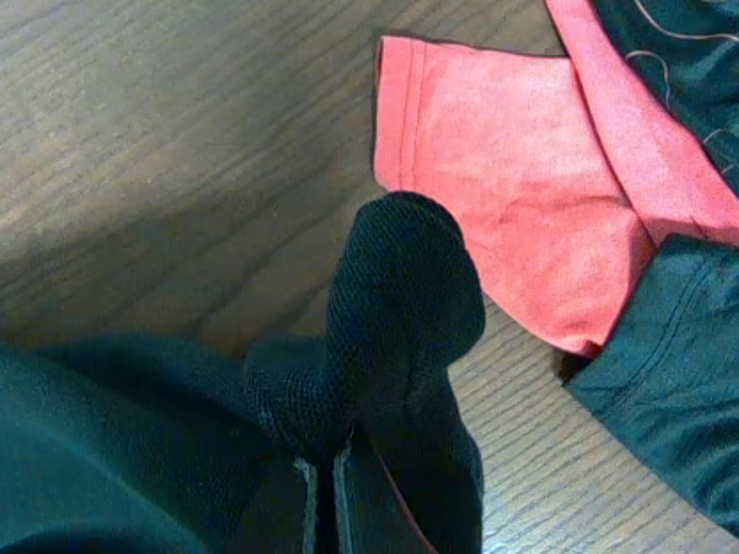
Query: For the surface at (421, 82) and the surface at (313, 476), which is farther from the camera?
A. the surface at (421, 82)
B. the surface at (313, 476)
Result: A. the surface at (421, 82)
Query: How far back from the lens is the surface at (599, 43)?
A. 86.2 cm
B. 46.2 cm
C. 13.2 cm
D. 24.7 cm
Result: D. 24.7 cm
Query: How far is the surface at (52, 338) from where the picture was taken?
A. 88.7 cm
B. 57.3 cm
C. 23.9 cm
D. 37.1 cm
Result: C. 23.9 cm
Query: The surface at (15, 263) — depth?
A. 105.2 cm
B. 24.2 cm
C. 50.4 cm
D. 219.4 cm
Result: B. 24.2 cm
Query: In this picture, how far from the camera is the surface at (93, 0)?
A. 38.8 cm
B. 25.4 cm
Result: B. 25.4 cm
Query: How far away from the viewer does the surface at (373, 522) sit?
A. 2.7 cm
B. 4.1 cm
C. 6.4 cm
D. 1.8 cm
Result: C. 6.4 cm
